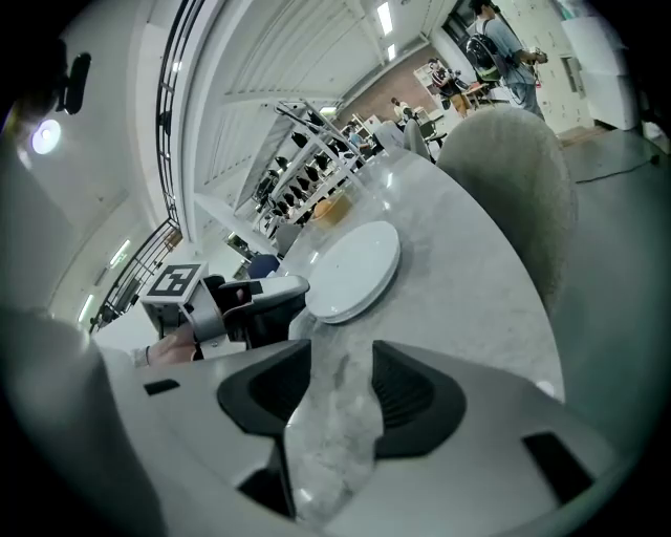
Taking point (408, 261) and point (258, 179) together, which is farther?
point (258, 179)

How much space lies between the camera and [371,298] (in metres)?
0.151

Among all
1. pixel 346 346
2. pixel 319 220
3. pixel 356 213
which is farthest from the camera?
pixel 319 220

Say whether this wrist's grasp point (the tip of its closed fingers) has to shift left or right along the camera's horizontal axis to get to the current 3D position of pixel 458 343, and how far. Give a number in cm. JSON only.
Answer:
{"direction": "right", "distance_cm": 8.1}

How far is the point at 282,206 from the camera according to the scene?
2.564 metres

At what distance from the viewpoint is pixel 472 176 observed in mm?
183

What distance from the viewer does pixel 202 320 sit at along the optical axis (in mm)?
100

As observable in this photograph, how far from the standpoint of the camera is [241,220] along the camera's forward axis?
2.334 meters

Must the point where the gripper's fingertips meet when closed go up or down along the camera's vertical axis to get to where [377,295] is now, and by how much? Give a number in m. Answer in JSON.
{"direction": "up", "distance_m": 0.022}

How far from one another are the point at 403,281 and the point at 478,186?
0.662 ft

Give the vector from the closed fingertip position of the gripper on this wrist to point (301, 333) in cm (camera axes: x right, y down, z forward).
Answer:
(-5.4, 5.2, 11.6)

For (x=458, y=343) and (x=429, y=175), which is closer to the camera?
(x=458, y=343)

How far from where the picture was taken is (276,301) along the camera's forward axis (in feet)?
0.561

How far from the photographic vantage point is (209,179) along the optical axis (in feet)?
7.633

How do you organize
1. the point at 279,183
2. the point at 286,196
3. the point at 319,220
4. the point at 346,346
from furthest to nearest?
1. the point at 286,196
2. the point at 279,183
3. the point at 319,220
4. the point at 346,346

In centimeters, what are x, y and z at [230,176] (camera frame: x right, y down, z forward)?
(-237.6, -184.6, 269.8)

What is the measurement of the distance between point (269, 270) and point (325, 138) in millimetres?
1589

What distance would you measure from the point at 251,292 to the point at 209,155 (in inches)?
119.75

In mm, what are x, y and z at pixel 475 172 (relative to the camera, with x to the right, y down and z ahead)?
(198, -134, 172)

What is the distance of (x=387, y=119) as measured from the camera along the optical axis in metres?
3.792

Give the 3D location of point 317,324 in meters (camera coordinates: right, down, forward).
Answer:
(-0.034, 0.084, 0.207)

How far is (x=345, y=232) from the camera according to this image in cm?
34.7

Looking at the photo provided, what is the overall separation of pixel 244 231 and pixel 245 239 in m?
0.142

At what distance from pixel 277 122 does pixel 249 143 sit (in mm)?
2287

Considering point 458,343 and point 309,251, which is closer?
point 458,343

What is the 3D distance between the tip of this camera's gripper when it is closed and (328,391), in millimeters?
70

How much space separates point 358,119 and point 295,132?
390.1 centimetres
